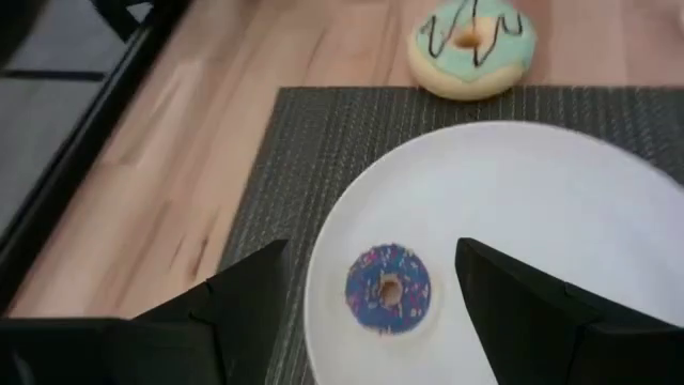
Q: Who's farther from the camera here, the white plate at (x=599, y=214) or point (x=136, y=272)?
A: point (x=136, y=272)
Q: From the camera, how far is the small blue sprinkled donut at (x=387, y=289)?
A: 6.9 inches
Q: Which one is closer to the lens, point (x=282, y=343) or point (x=260, y=341), in this image?
A: point (x=260, y=341)
